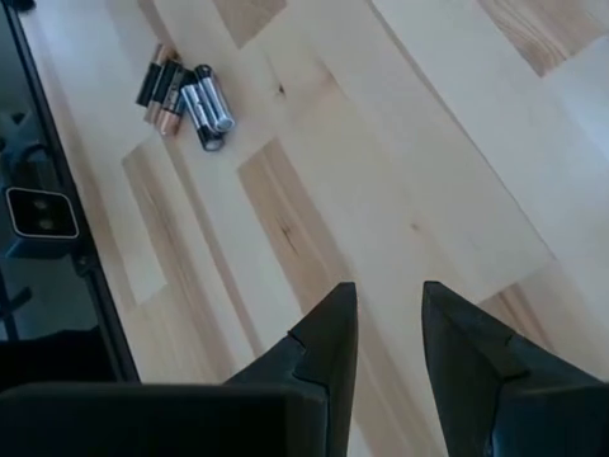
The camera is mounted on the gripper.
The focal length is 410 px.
Operator: Please tell me whether the surface at x=72, y=52 or the surface at x=250, y=213 is farther from the camera.
Robot: The surface at x=72, y=52
Operator: nearer the camera? the surface at x=305, y=361 or the surface at x=397, y=425
Robot: The surface at x=305, y=361
Operator: I need to know: is the surface at x=344, y=418 nearer the camera than the surface at x=355, y=97 is? Write 1 for yes and 0 for no.
Robot: 1
Operator: Find the distance between the surface at x=383, y=141 and the camera. Roughly is fine.
Robot: About 23cm
Operator: If you measured straight from the surface at x=397, y=425 to the surface at x=383, y=141 with a ruler, what would you get? Roughly is fine.
Robot: About 16cm
Operator: I need the actual distance from the surface at x=72, y=52 to the surface at x=250, y=213, not the on-screen one. Roughly is fine.
Robot: About 26cm
